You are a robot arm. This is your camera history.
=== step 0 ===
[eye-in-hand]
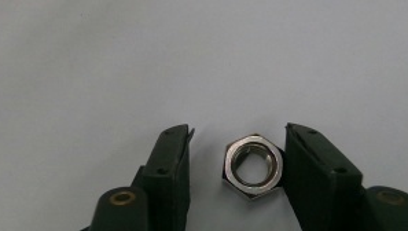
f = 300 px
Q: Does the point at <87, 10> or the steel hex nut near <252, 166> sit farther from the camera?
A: point at <87, 10>
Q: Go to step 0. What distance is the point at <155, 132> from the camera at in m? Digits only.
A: 0.120
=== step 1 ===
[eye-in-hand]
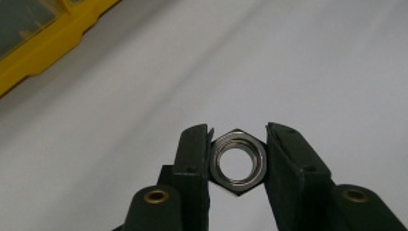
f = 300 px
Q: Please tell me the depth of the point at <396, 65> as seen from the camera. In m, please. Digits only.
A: 0.265
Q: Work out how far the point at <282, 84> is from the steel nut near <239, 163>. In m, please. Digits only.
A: 0.083
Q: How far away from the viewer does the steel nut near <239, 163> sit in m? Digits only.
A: 0.228
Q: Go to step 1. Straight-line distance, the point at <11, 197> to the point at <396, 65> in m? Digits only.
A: 0.338
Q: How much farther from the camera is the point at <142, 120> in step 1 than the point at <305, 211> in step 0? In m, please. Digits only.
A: 0.170
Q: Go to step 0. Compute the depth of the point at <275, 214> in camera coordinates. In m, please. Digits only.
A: 0.108
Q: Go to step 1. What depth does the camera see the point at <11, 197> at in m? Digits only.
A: 0.224
